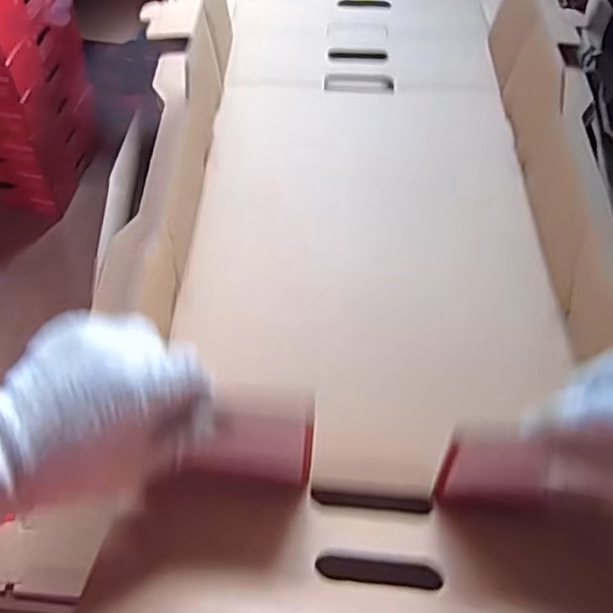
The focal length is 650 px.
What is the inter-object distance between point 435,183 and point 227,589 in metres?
0.349

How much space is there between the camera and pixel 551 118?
1.697ft

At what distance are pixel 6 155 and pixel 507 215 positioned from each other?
1.253 meters

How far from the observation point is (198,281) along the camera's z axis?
0.495 meters

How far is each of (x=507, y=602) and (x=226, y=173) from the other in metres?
0.357

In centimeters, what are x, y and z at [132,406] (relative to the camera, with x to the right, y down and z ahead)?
(-7.8, 4.2, 29.4)

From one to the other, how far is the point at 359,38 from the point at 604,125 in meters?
0.283

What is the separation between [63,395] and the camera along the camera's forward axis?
0.961ft

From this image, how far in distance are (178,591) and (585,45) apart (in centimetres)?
72.9

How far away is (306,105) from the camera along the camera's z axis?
0.599 metres

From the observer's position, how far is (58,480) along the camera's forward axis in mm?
294

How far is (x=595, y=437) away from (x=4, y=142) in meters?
1.413

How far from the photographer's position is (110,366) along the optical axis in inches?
11.68

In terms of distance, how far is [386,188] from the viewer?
0.542m

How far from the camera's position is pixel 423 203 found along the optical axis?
53.9 cm

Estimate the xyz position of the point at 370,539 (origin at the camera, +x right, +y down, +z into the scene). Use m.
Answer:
(0.032, 0.119, 0.379)

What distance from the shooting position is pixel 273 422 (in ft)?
1.134

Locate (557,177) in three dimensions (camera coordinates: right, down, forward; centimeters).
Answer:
(19.0, -10.2, 50.1)
